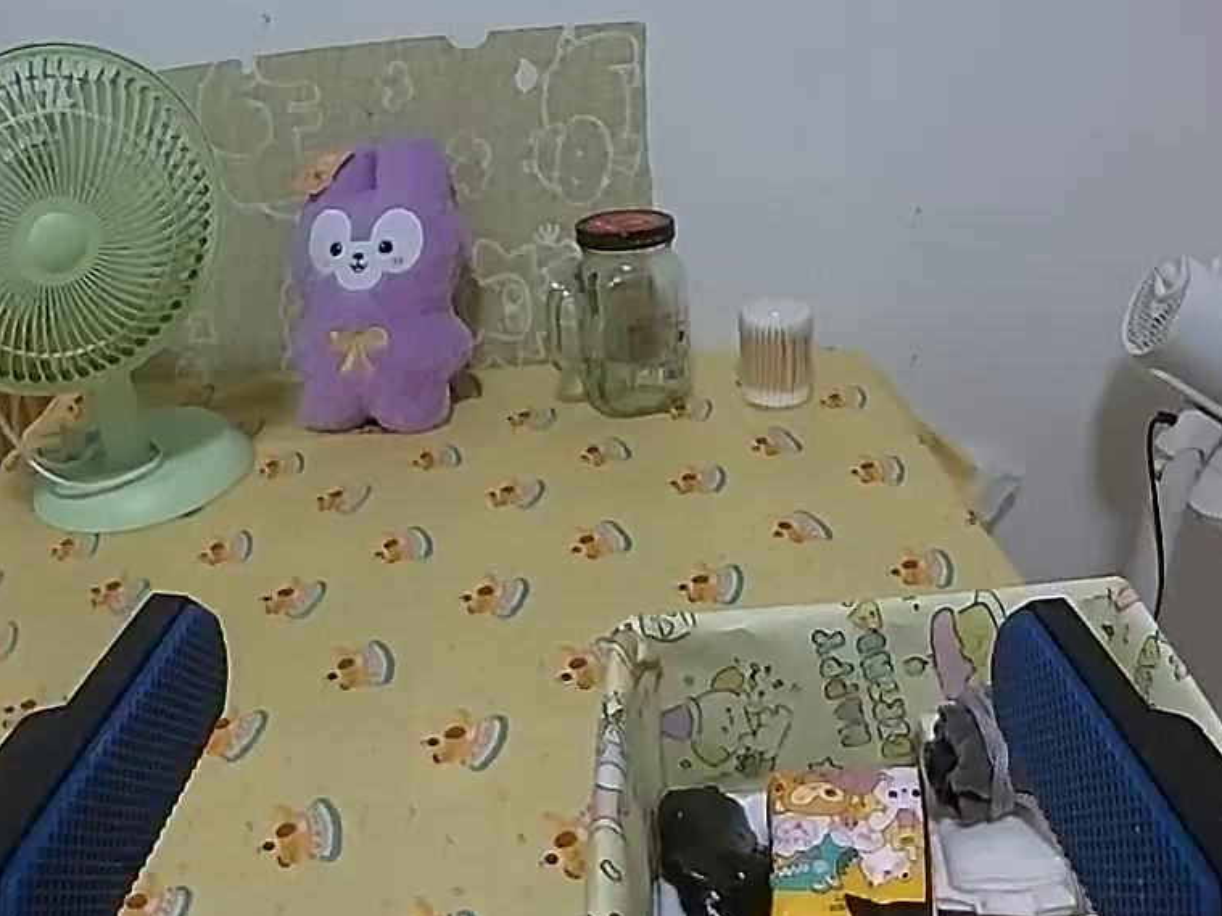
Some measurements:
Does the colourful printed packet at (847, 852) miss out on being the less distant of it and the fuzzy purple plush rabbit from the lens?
no
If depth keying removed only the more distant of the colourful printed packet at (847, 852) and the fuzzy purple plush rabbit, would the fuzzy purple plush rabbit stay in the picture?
no
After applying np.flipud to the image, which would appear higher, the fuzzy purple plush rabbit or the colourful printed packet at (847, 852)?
the colourful printed packet
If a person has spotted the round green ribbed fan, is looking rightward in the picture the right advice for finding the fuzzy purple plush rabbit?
yes
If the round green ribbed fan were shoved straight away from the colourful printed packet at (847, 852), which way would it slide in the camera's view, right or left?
left
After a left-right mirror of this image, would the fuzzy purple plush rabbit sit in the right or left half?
right
